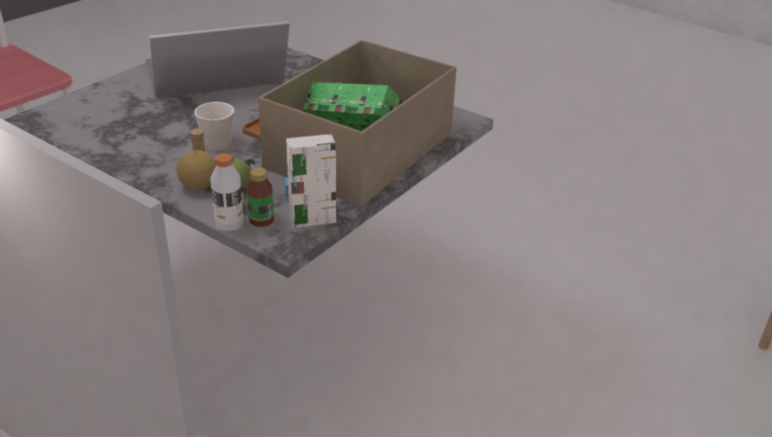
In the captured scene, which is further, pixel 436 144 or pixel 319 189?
pixel 436 144

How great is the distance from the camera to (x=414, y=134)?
1.807 m

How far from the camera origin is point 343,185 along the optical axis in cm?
170.5

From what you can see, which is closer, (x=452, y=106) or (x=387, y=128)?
(x=387, y=128)

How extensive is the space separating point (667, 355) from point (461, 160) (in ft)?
3.906

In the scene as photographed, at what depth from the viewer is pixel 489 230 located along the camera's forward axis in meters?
2.895

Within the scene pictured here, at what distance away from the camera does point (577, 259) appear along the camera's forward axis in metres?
2.776

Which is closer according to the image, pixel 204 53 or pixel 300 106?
pixel 300 106

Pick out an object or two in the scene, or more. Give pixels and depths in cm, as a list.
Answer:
- box [311, 180]: 158.5 cm

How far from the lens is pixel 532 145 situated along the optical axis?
3.399 metres

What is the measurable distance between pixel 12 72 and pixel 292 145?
65.18 inches

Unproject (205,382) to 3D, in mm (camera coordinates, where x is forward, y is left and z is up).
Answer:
(2267, 492, -447)

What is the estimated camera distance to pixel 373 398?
223.9 cm

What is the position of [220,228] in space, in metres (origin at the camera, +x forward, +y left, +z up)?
(1.625, 0.322, -0.020)

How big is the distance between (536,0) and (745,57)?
1197mm

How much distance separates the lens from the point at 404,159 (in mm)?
1807

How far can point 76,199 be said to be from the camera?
1306 mm

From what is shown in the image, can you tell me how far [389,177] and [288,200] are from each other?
22.1 centimetres
